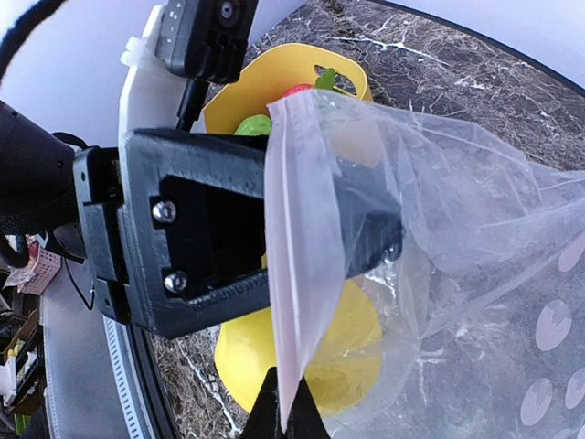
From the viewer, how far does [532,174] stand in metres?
0.260

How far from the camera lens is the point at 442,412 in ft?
0.744

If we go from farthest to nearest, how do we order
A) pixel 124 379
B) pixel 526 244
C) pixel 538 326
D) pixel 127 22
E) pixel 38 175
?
1. pixel 127 22
2. pixel 124 379
3. pixel 526 244
4. pixel 538 326
5. pixel 38 175

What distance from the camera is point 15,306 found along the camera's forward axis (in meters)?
0.851

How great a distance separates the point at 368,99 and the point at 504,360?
0.282m

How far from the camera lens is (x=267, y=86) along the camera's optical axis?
41.2 centimetres

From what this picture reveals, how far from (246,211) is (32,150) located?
0.366ft

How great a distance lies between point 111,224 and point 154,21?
78 millimetres

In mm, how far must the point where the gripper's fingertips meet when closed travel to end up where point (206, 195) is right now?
64

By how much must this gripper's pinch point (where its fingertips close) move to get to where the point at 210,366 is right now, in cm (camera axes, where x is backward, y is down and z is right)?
(-28.3, 14.2, -9.7)

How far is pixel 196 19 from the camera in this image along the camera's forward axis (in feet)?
0.309

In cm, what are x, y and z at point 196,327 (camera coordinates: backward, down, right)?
(-8.4, 3.1, -2.5)

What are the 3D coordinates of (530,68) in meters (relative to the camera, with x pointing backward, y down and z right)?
(-0.297, -0.205, 0.334)

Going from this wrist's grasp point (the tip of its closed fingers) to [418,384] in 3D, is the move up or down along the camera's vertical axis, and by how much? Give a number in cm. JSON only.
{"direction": "down", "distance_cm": 10.4}

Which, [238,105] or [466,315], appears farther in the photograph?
[238,105]

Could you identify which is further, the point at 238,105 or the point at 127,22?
the point at 127,22

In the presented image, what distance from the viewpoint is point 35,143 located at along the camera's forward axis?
0.116 meters

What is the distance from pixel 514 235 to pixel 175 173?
305 millimetres

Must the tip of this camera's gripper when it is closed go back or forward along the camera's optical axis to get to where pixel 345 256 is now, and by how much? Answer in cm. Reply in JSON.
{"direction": "back", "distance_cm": 1.9}

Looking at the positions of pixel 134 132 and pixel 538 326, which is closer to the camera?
pixel 134 132

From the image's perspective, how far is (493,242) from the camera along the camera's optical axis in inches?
10.03

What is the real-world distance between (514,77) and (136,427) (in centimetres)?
76.2

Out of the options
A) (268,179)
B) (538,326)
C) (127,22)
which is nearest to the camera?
(268,179)

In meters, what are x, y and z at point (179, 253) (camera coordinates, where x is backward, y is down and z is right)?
(-0.085, 0.010, -0.030)

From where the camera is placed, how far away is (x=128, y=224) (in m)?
0.082

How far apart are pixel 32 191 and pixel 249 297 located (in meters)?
0.122

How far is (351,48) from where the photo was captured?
0.484 metres
